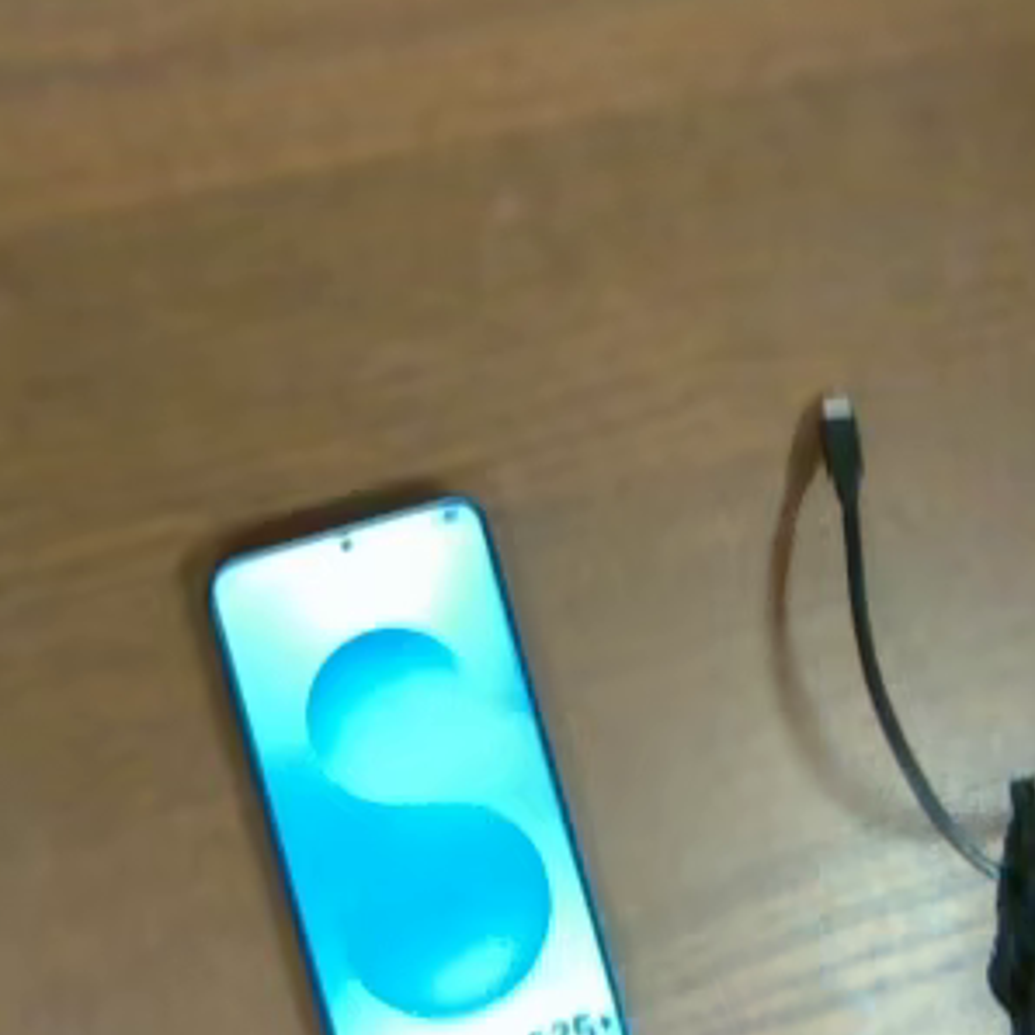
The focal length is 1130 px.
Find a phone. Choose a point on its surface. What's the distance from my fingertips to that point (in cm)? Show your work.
Where the fingertips would meet: at (477, 850), depth: about 9.5 cm
Phone: at (383, 689), depth: about 29.6 cm
Forward = object depth - fingertip depth = 29.6 - 9.5 = 20.1 cm
Right of the fingertips: about -2.6 cm
Down from the fingertips: about 2.9 cm
Straight-line distance = sqrt(forward^2 + right^2 + down^2) = sqrt(20.1^2 + (-2.6)^2 + 2.9^2) = 20.5 cm
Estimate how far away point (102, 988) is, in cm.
28.1
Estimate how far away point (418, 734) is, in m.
0.30
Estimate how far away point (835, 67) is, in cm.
35.4
